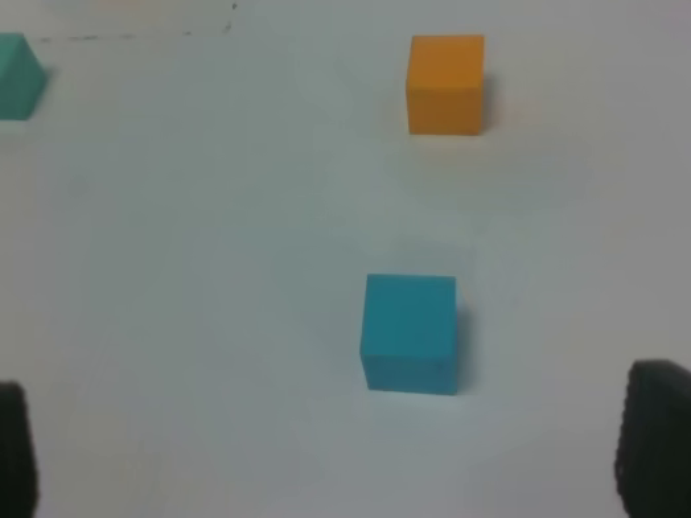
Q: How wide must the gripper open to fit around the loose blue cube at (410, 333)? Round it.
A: 4 centimetres
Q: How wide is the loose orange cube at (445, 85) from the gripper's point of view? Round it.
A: 4 centimetres
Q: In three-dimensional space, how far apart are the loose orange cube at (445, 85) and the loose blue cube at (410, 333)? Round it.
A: 15 centimetres
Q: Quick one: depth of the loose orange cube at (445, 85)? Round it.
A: 43 centimetres
